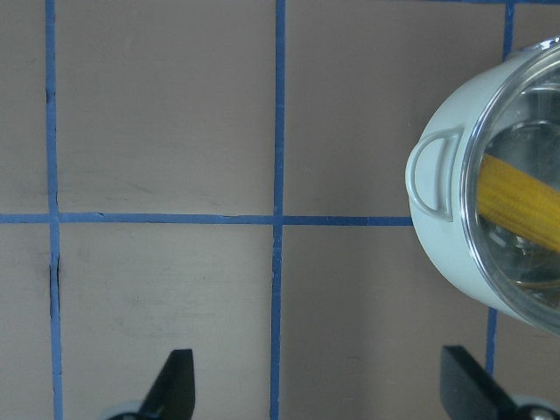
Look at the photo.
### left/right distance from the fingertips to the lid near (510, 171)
Right: 191 millimetres

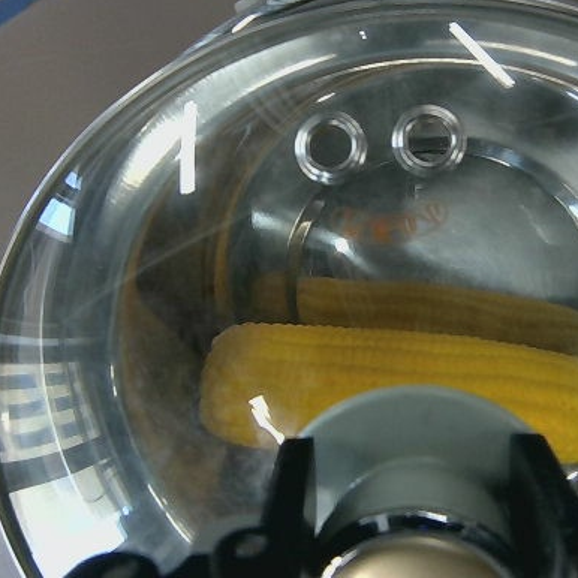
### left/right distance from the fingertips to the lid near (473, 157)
Right: 30 millimetres

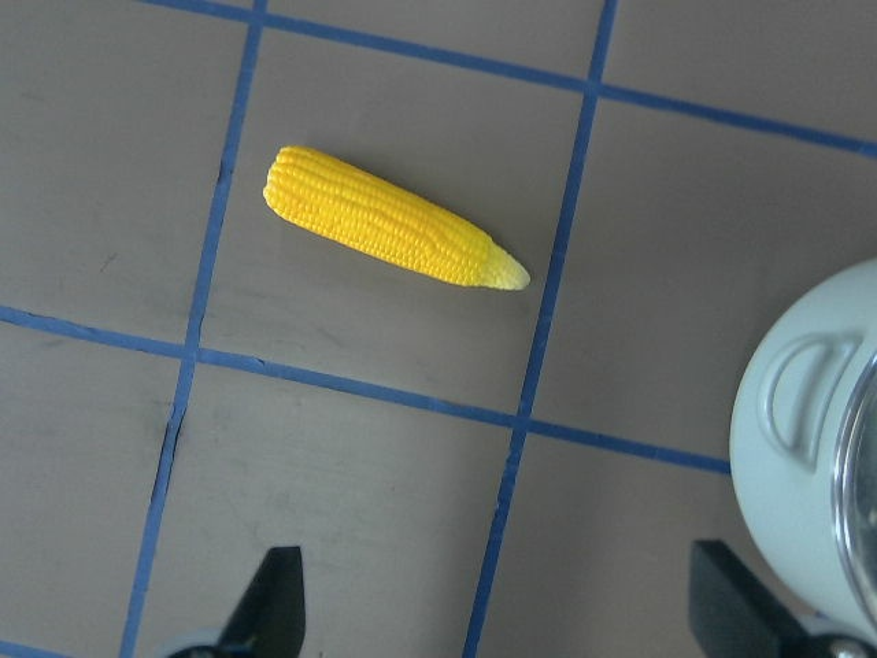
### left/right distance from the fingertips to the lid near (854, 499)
Right: 193 millimetres

